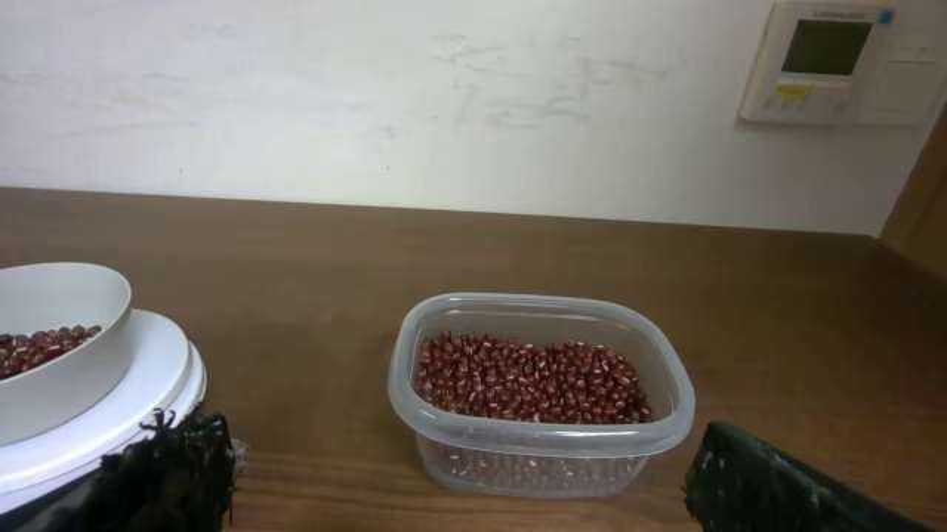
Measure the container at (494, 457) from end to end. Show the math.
Real size ≈ 15.5 cm
Edges: (388, 390), (694, 403)
Size in the image = √((694 - 388)² + (403 - 390)²) = 306 px
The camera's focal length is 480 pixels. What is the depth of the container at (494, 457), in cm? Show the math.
Depth = focal length · real size / size in the image = 480 · 15.5 / 306 = 24.3 cm
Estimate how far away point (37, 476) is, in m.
0.230
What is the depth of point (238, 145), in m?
0.586
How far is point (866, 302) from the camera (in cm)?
49.0
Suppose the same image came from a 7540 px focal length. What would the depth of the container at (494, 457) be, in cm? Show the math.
Depth = focal length · real size / size in the image = 7540 · 15.5 / 306 = 381.9 cm
